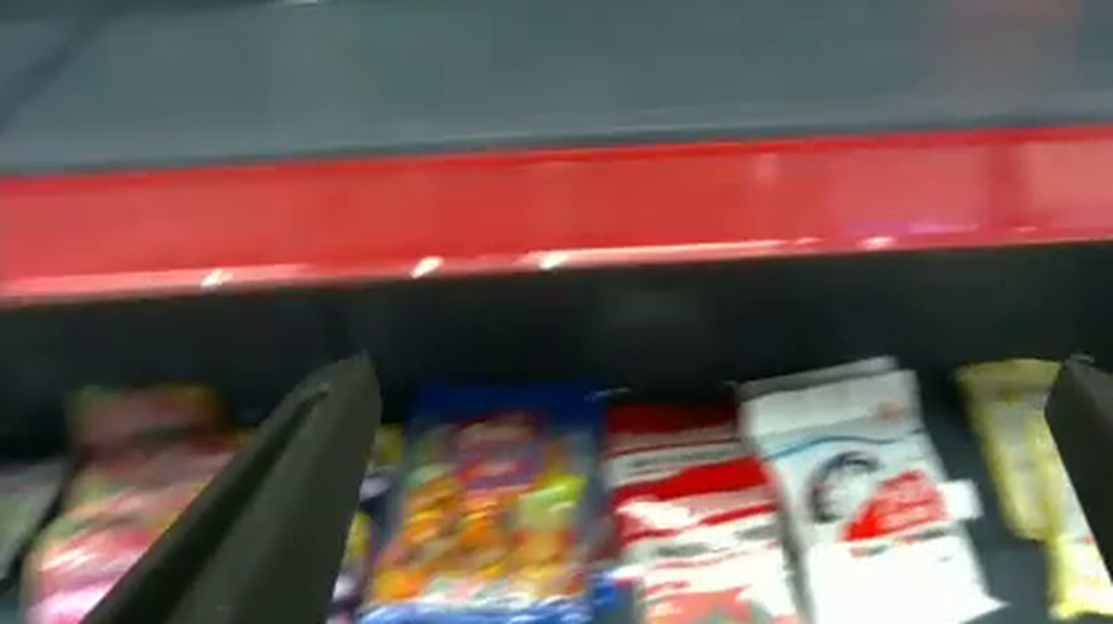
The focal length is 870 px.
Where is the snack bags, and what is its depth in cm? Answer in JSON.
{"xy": [683, 535], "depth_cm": 63.7}
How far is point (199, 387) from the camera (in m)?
0.744
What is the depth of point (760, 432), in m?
0.682
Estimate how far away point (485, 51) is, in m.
0.354
